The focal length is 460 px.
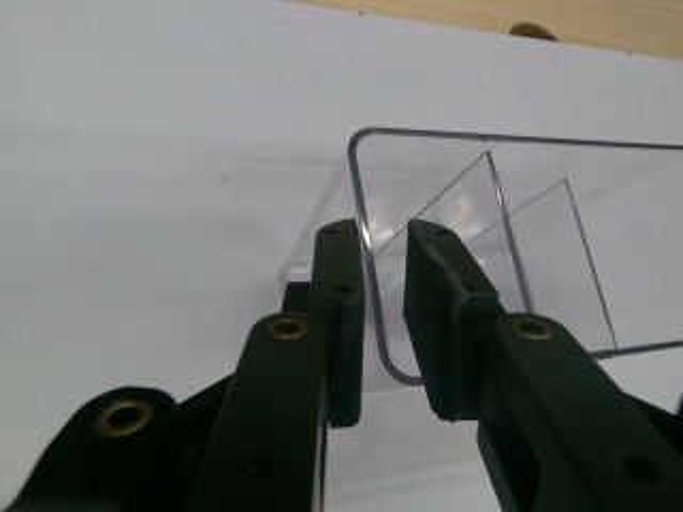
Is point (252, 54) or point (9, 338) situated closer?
point (9, 338)

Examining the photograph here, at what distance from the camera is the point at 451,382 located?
0.267 feet

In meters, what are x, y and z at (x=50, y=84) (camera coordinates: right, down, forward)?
(-0.125, -0.074, 0.199)

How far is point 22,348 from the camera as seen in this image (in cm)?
16.5

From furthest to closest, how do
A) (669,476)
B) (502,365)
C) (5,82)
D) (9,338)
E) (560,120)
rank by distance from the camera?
(560,120) → (5,82) → (9,338) → (502,365) → (669,476)

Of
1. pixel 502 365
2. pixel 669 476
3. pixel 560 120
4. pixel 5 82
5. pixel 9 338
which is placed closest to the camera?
pixel 669 476

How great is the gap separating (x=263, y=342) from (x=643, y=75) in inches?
14.37

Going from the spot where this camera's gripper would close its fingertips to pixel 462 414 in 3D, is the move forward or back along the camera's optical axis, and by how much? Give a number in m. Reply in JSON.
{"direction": "back", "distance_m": 0.031}

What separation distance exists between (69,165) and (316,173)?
0.10 meters

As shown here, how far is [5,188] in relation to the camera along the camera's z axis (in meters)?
0.18

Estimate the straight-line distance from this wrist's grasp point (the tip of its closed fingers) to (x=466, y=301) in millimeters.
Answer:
34

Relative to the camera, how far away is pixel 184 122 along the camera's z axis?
0.21 m

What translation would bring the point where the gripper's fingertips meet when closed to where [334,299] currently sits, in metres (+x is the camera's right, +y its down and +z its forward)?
(-0.013, 0.006, -0.031)

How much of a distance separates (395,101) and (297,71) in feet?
0.18

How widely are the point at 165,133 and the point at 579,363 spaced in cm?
19.4

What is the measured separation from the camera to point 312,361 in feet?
0.22

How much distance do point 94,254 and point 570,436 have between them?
17.9 cm

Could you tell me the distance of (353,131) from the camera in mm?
237

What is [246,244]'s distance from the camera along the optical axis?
0.20 m

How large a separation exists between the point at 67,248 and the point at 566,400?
0.599 ft

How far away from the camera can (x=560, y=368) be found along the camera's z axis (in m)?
0.06

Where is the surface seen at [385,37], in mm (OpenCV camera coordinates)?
(25, -125, 264)

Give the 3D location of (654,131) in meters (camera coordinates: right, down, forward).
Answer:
(0.210, -0.084, 0.305)

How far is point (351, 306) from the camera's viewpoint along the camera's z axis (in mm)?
80

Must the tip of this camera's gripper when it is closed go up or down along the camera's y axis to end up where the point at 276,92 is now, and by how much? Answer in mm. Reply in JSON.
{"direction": "up", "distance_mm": 83}

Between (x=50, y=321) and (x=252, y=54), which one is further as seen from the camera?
(x=252, y=54)

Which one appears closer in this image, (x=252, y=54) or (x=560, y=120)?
(x=252, y=54)
